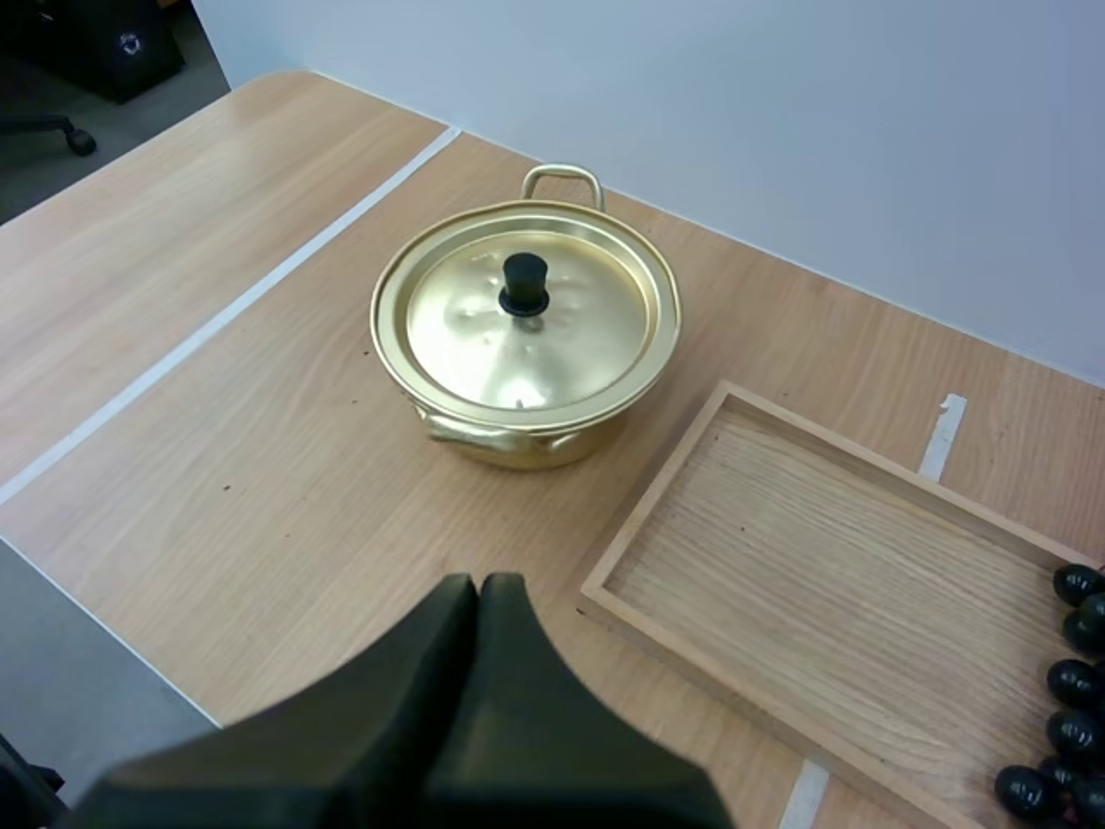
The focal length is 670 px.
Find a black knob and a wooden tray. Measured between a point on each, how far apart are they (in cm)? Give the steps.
Black knob: at (522, 280), depth ≈ 34.3 cm
Wooden tray: at (810, 570), depth ≈ 34.9 cm
Gap in the image plane ≈ 21.3 cm
Depth gap = 34.9 - 34.3 = 0.6 cm
Straight-line distance = sqrt(gap in the image plane^2 + depth gap^2) = sqrt(21.3^2 + 0.6^2) = 21.3 cm
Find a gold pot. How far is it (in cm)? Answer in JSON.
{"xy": [522, 337], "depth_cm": 35.1}
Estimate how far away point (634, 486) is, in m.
0.387
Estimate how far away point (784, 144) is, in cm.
43.2
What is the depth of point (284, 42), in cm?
63.8
